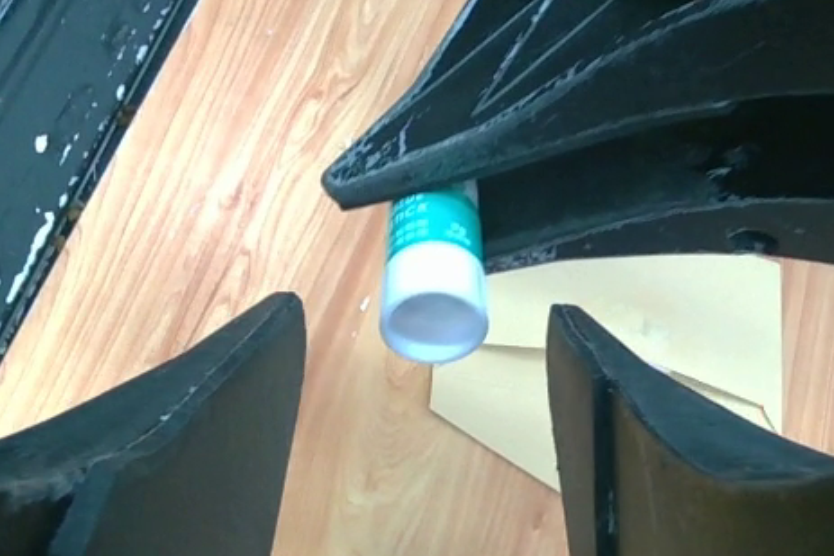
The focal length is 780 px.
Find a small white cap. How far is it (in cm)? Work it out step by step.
Location: (436, 279)
Edges: (434, 242), (434, 362)
Size in the image = 362 - 242 = 120 px
Real size ≈ 2.2 cm
Depth = focal length × real size / size in the image = 780 × 2.2 / 120 = 14.3 cm
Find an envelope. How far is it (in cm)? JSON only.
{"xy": [687, 306], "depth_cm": 45.2}
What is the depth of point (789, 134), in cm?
14.1
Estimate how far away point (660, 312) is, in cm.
44.4
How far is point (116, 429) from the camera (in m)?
0.086
